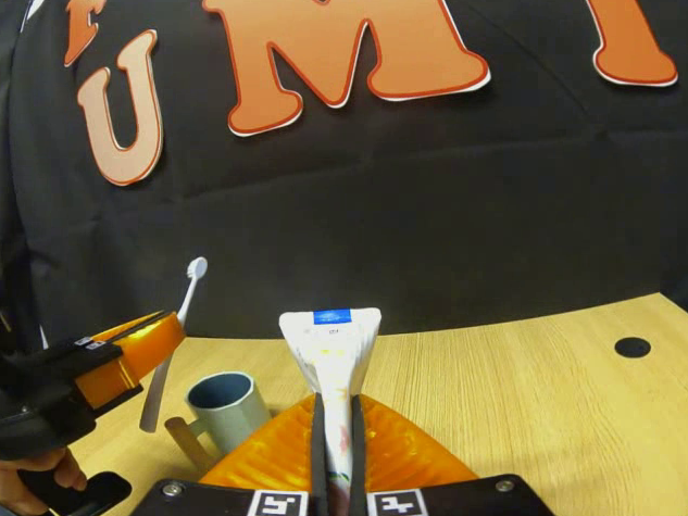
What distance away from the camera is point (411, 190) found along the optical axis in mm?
389

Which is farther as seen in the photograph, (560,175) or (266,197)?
(266,197)

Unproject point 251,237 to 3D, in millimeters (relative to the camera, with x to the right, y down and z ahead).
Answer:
(-131, -33, 481)

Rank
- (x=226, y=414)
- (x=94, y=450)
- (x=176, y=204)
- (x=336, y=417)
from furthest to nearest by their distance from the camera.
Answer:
(x=176, y=204) > (x=94, y=450) > (x=226, y=414) > (x=336, y=417)

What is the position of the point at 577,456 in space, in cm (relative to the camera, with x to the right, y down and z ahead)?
(19.0, 18.4, 18.6)

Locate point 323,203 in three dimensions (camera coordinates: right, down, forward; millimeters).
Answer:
(-26, -77, 428)

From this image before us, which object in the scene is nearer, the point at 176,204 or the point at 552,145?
the point at 552,145

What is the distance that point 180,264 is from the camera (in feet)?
1.798

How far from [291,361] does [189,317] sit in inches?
10.07

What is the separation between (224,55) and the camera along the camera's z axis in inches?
14.56

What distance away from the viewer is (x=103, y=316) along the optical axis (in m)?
0.632

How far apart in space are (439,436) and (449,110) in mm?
370

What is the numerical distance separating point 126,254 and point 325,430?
637mm

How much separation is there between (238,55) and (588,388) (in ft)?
1.959

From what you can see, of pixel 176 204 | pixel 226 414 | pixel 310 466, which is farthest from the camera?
pixel 176 204

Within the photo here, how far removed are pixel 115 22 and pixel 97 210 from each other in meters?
0.438

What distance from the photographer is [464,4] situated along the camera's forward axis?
26.2cm

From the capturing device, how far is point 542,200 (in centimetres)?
34.6

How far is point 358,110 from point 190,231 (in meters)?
0.333

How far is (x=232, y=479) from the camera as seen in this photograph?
0.239ft

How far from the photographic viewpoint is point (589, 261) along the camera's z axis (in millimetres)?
361

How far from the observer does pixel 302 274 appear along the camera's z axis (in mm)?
482

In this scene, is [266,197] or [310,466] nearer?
[310,466]
